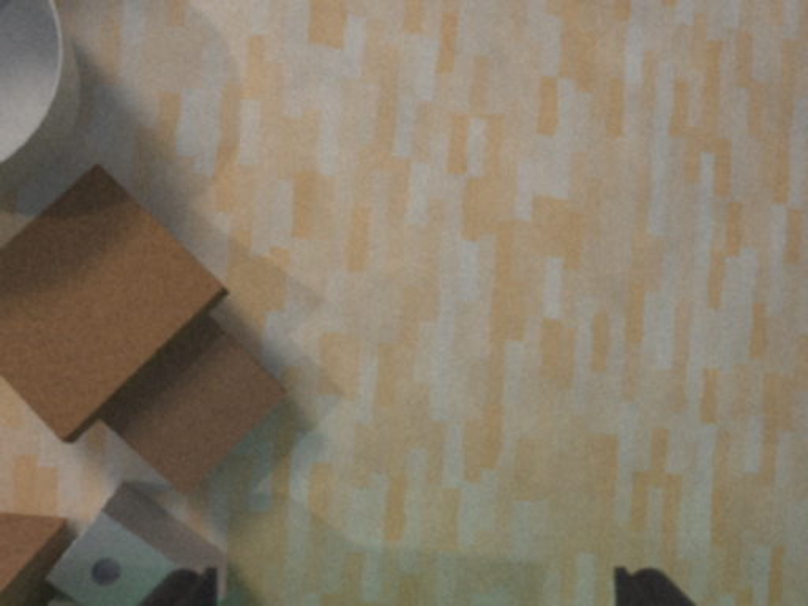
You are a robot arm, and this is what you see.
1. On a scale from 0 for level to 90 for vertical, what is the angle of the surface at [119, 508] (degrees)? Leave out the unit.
90
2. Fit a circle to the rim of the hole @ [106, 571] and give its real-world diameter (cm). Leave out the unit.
1.3
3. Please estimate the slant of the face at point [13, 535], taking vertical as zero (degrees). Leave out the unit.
0
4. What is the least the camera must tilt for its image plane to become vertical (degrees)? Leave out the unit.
78
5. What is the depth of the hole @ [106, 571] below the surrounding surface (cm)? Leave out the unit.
1.3
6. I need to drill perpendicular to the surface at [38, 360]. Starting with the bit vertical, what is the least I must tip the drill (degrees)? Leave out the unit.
18
